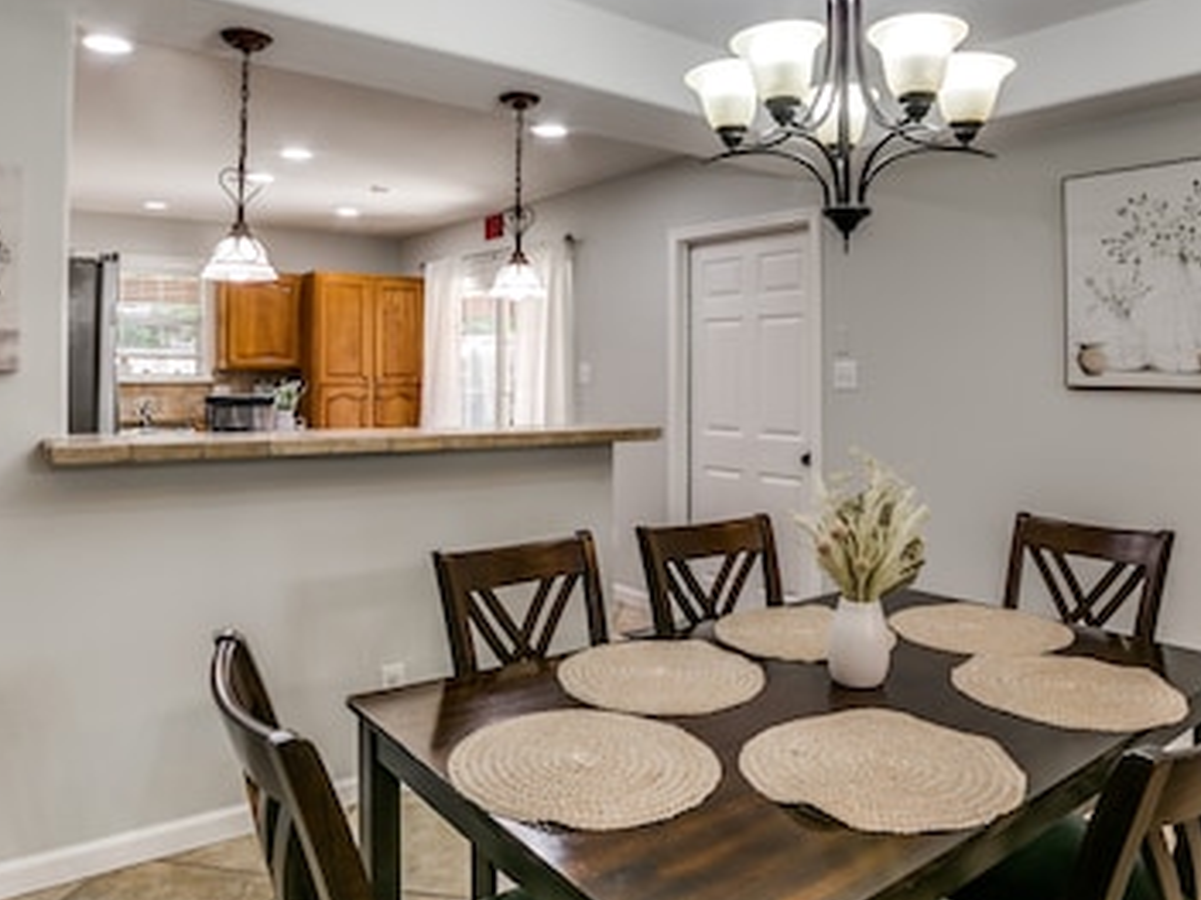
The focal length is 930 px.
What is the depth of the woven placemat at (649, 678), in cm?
177.1
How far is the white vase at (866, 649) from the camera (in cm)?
173.0
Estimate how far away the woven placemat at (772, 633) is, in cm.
206.4
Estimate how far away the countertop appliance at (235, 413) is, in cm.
392.4
